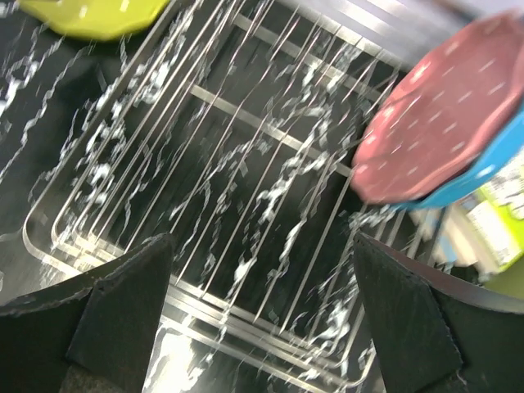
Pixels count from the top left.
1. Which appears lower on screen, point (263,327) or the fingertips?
Point (263,327) is lower in the photo.
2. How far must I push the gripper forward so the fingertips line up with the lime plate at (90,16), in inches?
Roughly 12.7 inches.
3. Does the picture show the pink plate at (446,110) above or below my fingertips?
In the picture, the pink plate at (446,110) is above the fingertips.
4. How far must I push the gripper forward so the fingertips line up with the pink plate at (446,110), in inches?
Roughly 6.6 inches.
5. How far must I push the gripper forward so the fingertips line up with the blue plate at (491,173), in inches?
Roughly 3.3 inches.
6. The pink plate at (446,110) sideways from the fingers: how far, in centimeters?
From here, 16.9 centimeters to the right.
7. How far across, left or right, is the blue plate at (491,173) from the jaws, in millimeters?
Just about 169 millimeters to the right.
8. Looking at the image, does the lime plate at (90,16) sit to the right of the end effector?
No
